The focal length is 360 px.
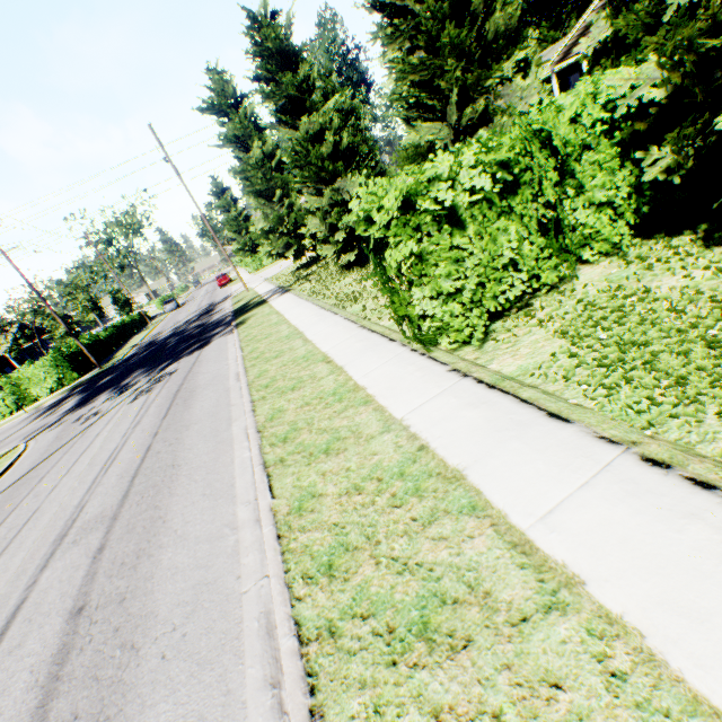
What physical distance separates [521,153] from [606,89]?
168 centimetres

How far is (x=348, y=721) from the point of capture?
2289 mm

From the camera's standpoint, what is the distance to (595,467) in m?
3.05

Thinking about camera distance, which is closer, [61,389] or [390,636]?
[390,636]

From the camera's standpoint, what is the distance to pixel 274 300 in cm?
1850

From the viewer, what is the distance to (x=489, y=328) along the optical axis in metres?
6.17

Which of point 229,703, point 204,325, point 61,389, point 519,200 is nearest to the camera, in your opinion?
point 229,703

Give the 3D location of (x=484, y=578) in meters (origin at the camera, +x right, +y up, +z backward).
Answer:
(0.91, -1.60, -2.67)

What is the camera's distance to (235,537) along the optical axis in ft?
14.5

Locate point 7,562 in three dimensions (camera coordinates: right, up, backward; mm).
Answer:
(-6353, -3617, -6484)

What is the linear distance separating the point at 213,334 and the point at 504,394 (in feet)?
55.3

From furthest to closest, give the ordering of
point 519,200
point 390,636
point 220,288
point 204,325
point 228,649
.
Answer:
point 220,288
point 204,325
point 519,200
point 228,649
point 390,636

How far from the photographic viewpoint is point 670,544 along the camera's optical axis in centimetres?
236

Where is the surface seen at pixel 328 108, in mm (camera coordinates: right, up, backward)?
(-1202, 9429, -13500)

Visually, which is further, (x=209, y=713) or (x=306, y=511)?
(x=306, y=511)

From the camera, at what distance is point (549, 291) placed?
251 inches

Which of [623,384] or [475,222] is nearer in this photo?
[623,384]

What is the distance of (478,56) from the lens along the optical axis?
10.8 m

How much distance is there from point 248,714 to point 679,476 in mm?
3664

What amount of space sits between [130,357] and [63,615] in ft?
81.2

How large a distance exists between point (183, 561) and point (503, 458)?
13.2 ft

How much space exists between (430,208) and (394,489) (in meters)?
3.57

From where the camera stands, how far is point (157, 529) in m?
5.30
